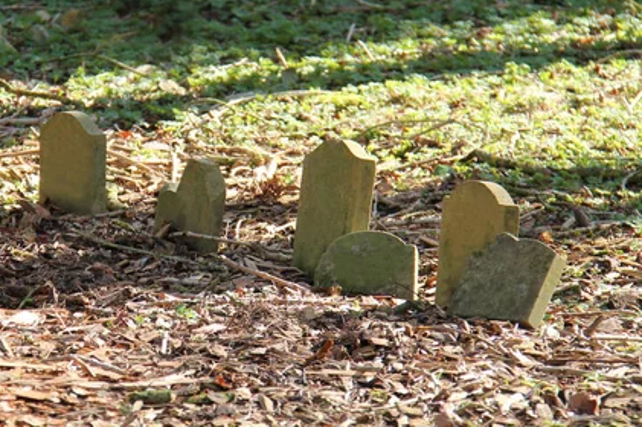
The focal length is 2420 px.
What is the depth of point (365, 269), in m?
8.336
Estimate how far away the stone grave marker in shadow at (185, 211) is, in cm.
933.6
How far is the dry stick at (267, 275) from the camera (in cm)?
853.9
